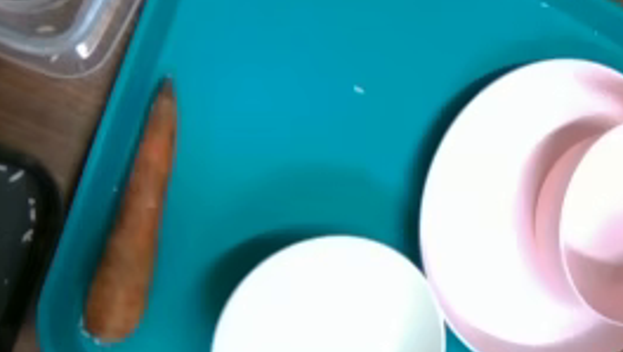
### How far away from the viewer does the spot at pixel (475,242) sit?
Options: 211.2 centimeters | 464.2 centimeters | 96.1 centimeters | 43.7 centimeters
43.7 centimeters

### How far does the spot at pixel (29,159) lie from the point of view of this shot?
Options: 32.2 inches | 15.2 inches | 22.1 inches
15.2 inches

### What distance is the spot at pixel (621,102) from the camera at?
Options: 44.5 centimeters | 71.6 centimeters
44.5 centimeters

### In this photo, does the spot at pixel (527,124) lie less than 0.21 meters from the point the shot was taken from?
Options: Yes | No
No

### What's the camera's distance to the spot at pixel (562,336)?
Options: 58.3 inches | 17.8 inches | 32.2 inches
17.8 inches

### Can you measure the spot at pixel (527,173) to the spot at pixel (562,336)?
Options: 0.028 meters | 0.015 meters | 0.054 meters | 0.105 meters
0.105 meters

